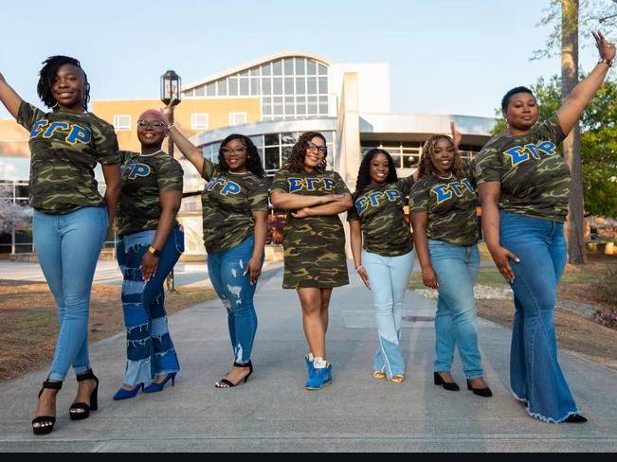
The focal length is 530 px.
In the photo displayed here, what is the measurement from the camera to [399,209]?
4.20 metres

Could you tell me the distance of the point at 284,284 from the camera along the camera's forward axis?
3969 mm

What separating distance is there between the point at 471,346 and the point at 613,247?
2738 centimetres

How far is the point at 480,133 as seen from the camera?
109ft

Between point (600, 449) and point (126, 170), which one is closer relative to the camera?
point (600, 449)

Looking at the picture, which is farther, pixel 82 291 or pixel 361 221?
pixel 361 221

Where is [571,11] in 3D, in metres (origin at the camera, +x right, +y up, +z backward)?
(7.19, 6.01, -14.50)

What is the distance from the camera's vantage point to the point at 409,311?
802 cm

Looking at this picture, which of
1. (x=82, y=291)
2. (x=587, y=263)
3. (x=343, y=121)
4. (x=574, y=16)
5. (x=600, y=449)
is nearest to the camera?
(x=600, y=449)

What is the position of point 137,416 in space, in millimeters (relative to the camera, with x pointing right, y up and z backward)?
(-1021, -1109, -3133)

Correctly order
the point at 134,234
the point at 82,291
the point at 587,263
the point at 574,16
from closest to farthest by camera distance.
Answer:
1. the point at 82,291
2. the point at 134,234
3. the point at 574,16
4. the point at 587,263

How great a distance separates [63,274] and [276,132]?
32.6 m

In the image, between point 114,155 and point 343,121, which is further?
point 343,121

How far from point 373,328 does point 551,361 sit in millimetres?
3503

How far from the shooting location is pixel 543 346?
311cm

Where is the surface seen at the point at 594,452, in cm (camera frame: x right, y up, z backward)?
(137, -106, -253)

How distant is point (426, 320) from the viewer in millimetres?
7151

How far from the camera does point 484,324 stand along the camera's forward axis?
6.85 metres

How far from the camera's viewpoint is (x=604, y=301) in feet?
33.2

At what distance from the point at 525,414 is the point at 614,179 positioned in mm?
22988

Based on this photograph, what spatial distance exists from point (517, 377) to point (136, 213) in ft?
9.11

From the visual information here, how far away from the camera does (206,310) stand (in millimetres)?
8447

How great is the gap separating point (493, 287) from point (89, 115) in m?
10.7
